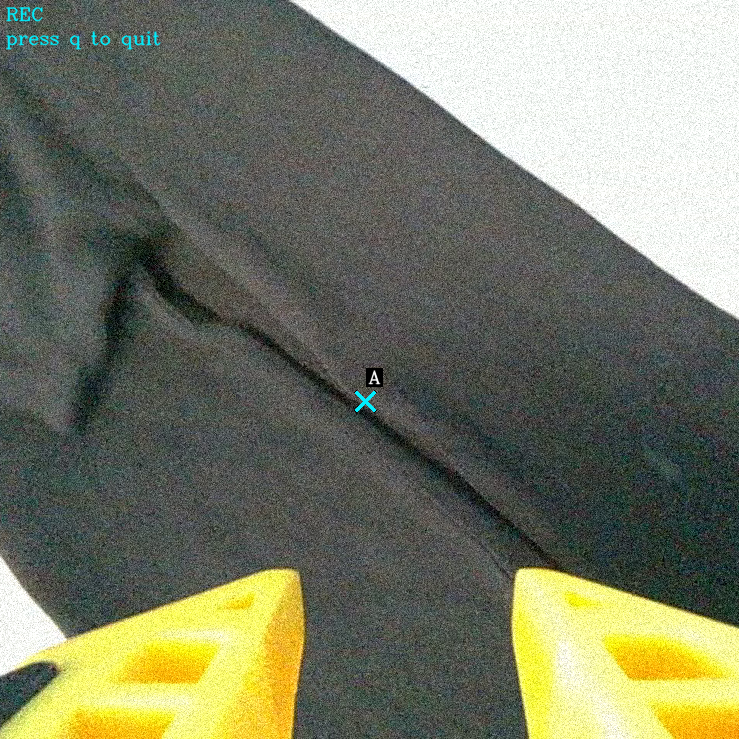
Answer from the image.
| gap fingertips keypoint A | 15 cm |
